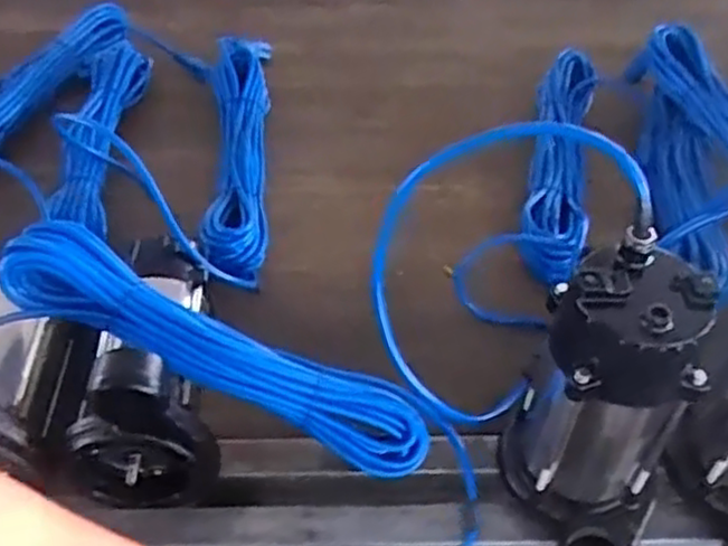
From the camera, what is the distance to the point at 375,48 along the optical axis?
1.109m

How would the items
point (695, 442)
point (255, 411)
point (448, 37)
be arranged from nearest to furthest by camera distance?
point (695, 442) < point (255, 411) < point (448, 37)

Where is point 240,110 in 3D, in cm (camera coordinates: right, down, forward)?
(-14.3, -18.9, 92.5)

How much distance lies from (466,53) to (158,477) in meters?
0.661

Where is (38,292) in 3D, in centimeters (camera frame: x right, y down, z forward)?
(-24.8, 1.5, 59.8)

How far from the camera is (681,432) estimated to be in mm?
661

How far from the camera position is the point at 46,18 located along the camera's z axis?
118.9 cm

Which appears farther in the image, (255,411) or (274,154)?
(274,154)

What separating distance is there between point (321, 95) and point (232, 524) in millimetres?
569

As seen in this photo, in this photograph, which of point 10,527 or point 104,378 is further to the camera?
point 104,378

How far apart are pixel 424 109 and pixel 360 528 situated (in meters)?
0.527

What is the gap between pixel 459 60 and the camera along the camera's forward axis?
1.021m

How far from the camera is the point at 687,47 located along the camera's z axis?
897 mm

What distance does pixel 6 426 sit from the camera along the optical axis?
57.3 centimetres

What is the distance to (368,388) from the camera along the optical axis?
2.127ft

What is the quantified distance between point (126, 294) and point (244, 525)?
8.06 inches

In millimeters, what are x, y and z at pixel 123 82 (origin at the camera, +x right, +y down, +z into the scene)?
(-293, -233, 961)

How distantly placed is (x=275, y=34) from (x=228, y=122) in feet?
1.048

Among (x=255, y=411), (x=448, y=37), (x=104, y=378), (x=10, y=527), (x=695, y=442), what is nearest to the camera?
(x=10, y=527)

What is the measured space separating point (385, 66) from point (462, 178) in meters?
0.236

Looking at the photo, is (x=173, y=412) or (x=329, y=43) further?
(x=329, y=43)

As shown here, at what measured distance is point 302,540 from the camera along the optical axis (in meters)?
0.629

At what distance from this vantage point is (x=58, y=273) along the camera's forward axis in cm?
59.8
